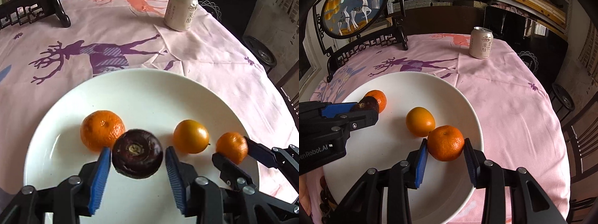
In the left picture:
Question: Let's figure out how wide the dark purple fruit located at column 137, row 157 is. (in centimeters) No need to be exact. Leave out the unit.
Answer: 4

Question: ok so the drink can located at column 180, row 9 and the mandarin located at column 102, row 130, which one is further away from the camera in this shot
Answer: drink can

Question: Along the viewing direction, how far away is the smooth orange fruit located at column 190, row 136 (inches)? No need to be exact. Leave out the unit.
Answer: 6

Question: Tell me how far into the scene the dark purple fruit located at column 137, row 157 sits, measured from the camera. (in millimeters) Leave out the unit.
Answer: 111

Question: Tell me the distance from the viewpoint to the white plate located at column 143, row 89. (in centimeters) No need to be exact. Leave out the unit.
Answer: 20

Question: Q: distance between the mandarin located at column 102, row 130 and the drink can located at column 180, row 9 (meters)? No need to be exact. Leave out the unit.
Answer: 0.29

